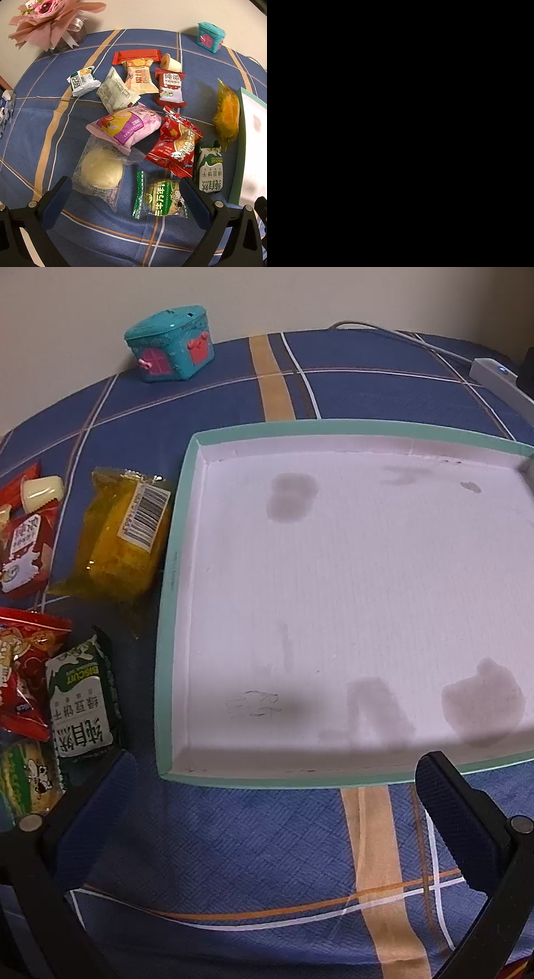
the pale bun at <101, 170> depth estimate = 5.8 inches
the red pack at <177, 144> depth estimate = 5.5 inches
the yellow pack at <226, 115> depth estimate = 6.1 inches
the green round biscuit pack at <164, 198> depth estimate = 5.5 inches
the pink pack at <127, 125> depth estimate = 5.7 inches
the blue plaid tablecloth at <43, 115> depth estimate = 9.3 inches
